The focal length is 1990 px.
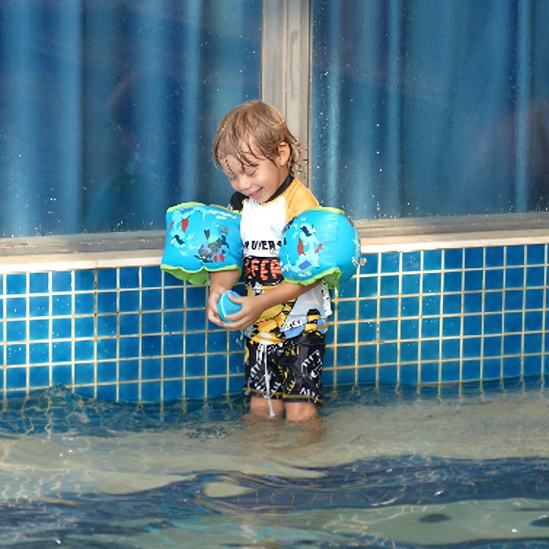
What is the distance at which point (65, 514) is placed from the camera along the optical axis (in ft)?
21.4

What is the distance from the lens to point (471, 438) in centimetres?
784

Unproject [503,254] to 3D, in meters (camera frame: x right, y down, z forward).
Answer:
(1.02, -0.09, 8.82)

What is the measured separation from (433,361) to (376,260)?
618mm

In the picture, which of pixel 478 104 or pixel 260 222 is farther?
pixel 478 104

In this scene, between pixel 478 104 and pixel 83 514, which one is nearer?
pixel 83 514

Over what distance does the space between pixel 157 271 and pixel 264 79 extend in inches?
37.5

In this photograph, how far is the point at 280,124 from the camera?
7.36m

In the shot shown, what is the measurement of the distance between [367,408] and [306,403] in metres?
0.54

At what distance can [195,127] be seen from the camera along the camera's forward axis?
329 inches

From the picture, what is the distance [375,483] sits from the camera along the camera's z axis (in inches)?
276

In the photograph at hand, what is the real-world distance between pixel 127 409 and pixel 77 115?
123 cm

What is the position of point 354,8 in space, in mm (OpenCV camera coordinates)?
(342, -1135, 8477)

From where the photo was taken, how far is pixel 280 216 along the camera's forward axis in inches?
296

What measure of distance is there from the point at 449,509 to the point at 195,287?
201 cm

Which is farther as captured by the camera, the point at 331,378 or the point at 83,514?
the point at 331,378

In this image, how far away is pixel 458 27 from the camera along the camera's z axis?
8.76m

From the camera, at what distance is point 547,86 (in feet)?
29.8

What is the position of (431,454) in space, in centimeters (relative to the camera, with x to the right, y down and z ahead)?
(59, 68, 752)

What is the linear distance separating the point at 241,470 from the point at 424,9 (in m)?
2.47

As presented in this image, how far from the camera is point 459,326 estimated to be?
887 centimetres
